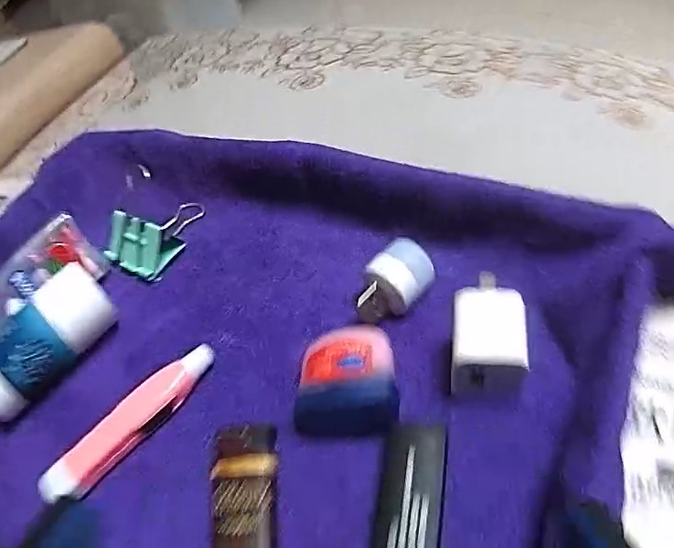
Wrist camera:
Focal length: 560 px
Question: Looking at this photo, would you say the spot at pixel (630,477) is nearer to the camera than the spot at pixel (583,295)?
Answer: Yes

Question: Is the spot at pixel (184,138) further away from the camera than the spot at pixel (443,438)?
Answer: Yes

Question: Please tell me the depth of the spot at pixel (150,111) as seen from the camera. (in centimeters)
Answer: About 40.8 cm

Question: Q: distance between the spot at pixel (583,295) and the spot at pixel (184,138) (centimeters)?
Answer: About 21.4 cm

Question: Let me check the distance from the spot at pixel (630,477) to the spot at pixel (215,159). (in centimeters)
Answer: About 23.8 cm

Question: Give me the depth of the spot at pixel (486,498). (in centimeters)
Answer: About 16.7 cm

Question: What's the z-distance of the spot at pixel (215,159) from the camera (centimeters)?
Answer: About 28.3 cm

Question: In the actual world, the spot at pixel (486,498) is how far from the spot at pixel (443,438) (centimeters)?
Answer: About 2.5 cm

